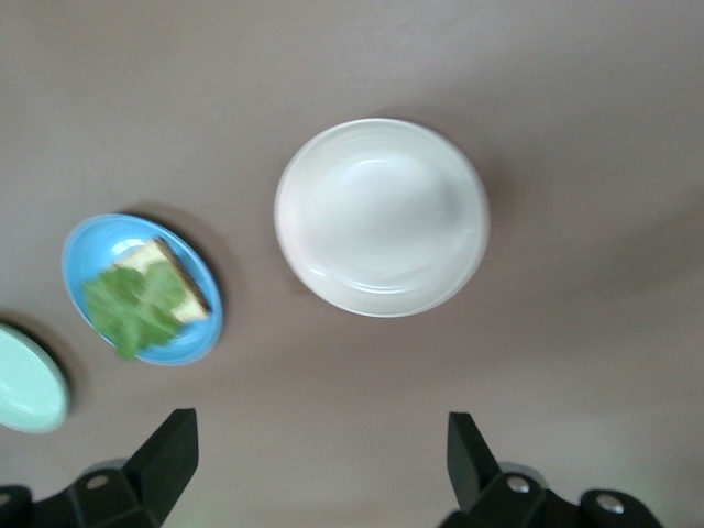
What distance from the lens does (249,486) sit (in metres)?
0.657

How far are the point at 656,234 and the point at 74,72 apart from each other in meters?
0.580

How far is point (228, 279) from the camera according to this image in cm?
49.6

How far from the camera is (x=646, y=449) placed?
48.7cm

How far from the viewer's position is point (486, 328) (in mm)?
459

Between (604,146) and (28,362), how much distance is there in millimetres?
768

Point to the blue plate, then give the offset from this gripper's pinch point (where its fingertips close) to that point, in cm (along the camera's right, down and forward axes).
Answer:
[79, 276], offset (-32.1, -4.7, 34.5)

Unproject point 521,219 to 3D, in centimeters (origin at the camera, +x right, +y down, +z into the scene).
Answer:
(15.8, -4.4, 40.0)

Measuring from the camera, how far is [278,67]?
1.260ft

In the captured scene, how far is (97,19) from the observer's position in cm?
39.7

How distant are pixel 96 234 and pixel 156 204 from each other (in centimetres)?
8.3

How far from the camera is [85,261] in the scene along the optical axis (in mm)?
502

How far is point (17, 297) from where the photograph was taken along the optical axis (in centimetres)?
57.6

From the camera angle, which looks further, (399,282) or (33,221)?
(33,221)

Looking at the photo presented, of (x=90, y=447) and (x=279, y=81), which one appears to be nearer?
(x=279, y=81)

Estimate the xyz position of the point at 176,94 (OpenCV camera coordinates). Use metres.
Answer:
(-0.174, -0.168, 0.413)

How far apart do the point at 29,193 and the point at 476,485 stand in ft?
1.920

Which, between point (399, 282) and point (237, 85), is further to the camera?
point (399, 282)
